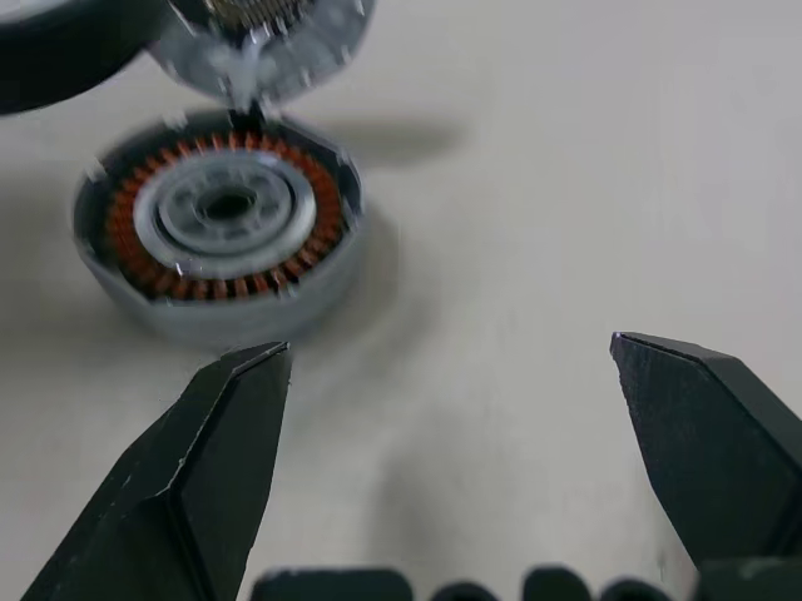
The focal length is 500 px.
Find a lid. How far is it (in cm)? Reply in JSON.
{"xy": [248, 53], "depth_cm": 17.7}
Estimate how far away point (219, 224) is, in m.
0.162
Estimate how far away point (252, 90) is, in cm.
18.2
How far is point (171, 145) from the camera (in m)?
0.178
